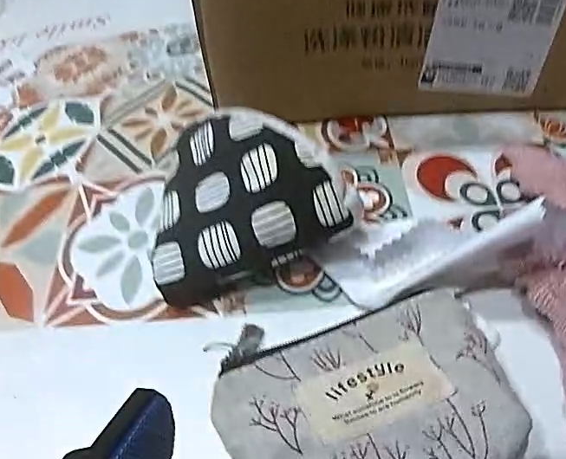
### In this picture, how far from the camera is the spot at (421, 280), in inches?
I'd say 8.0 inches.

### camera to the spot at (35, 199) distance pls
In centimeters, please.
29.3 centimeters from the camera.

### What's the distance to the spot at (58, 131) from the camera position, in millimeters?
About 337 millimeters.

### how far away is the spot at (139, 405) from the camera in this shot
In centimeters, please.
I'd estimate 10.5 centimeters.

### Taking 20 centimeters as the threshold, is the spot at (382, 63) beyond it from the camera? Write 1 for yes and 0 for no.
1

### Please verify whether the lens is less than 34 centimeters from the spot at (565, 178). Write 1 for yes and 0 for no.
1

